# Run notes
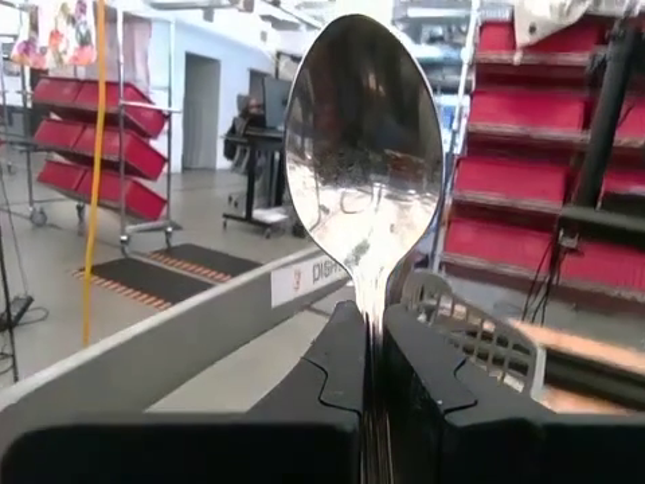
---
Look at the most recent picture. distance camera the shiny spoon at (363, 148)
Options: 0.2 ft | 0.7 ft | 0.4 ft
0.4 ft
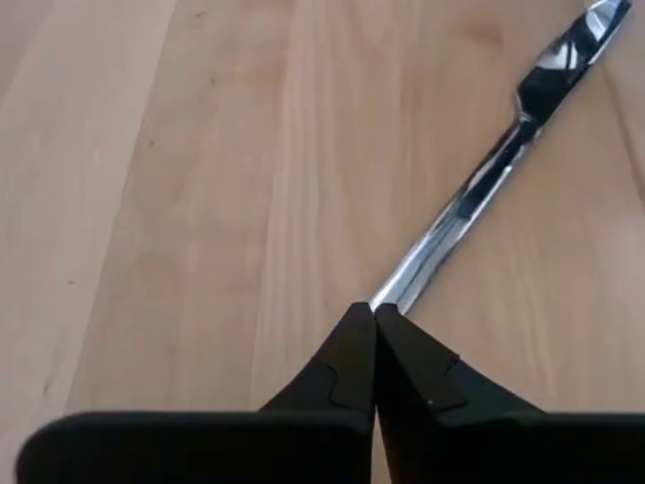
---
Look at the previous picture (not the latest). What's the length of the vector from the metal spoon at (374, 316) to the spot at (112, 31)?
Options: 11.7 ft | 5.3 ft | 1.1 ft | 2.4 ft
11.7 ft
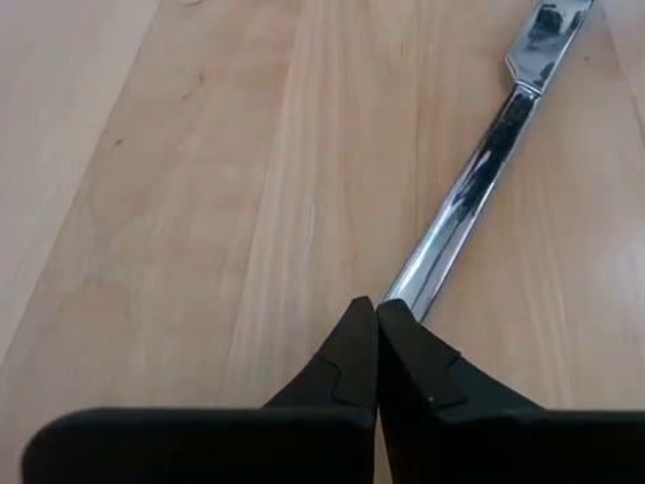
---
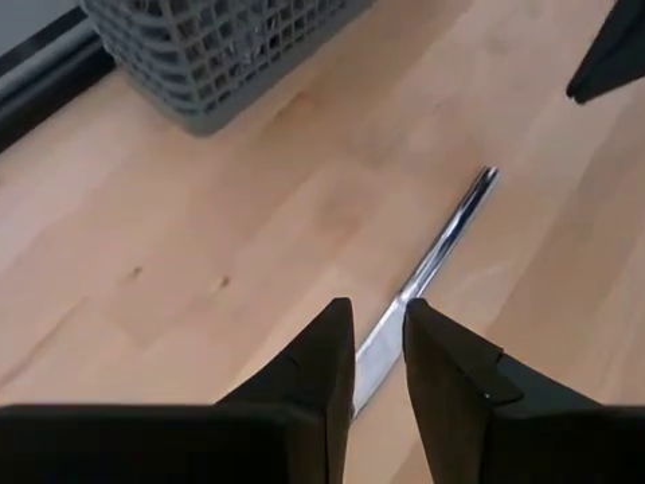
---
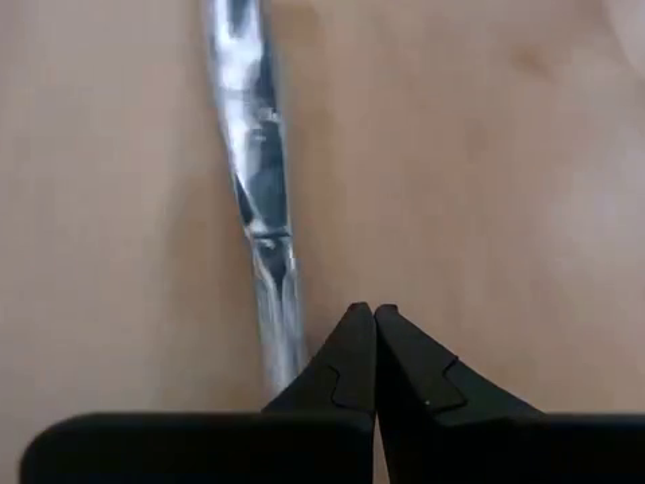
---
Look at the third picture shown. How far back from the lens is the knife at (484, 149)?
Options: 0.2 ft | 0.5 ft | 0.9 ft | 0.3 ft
0.5 ft
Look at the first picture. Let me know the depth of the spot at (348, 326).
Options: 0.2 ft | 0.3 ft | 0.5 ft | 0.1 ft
0.3 ft
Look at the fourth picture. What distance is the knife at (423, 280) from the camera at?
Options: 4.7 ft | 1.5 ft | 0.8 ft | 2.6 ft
0.8 ft
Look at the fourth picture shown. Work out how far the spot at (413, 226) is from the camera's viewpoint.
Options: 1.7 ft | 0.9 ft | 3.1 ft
0.9 ft
